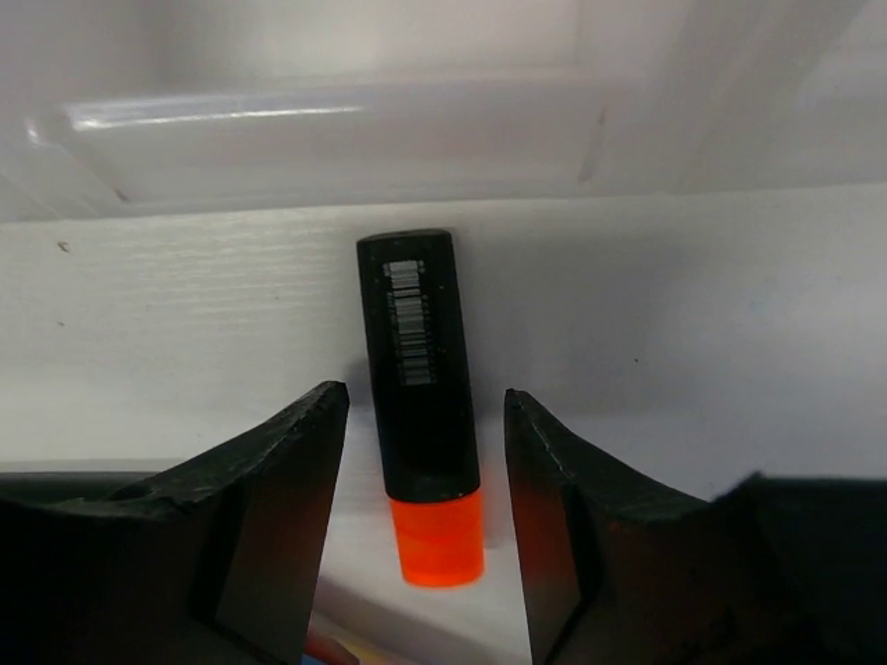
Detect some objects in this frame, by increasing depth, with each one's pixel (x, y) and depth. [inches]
1. clear plastic container: [302, 176]; 4.9 in
2. black and orange tube: [412, 309]; 5.3 in

